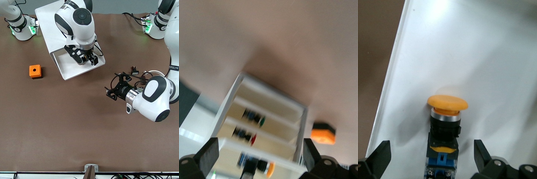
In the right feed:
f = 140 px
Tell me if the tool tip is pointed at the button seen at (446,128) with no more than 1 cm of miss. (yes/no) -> no
